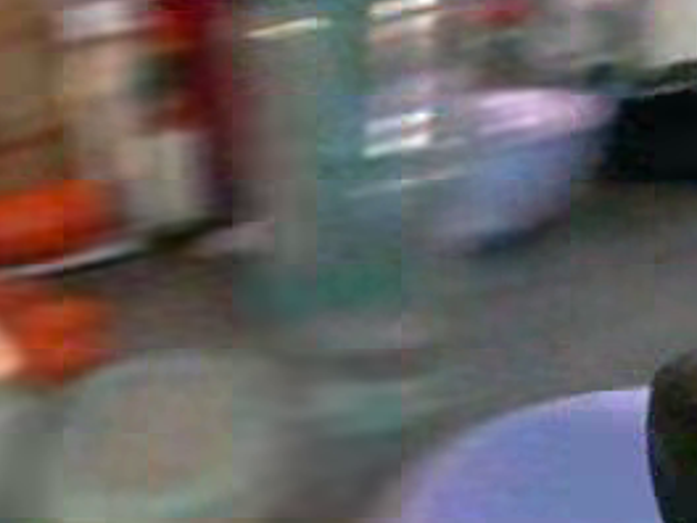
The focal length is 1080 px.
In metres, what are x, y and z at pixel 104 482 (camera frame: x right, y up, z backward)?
(-0.068, -0.062, -0.294)

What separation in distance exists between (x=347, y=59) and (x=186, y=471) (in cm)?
16.6

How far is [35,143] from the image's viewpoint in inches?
24.70

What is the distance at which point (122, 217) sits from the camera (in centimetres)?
62.1

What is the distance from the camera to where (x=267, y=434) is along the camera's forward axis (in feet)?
1.051

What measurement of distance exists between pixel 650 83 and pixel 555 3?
0.085 metres

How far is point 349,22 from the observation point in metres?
0.392

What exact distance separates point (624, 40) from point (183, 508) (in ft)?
1.703

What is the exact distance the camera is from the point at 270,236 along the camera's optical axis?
39.2 cm

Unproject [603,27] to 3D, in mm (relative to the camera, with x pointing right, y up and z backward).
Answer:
(159, 147, -707)

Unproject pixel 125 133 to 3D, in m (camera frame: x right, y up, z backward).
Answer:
(-0.127, 0.072, -0.608)

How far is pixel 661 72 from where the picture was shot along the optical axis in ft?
2.228

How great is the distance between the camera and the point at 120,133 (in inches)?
23.96

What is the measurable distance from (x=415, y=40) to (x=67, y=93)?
0.296 m

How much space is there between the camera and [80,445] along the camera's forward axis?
1.021ft

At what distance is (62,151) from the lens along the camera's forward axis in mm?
631
